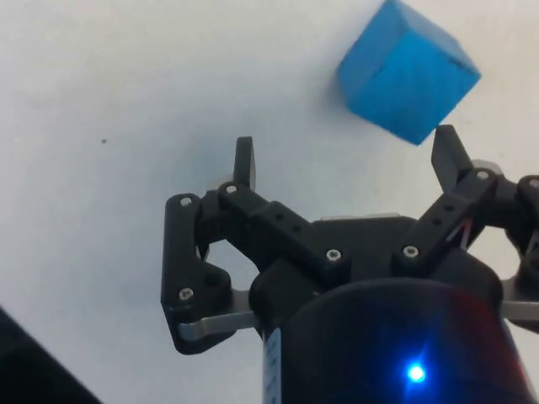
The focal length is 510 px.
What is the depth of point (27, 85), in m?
0.310
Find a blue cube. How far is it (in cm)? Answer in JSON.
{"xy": [408, 71], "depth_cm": 24.8}
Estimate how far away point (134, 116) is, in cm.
32.4
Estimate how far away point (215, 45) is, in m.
0.296
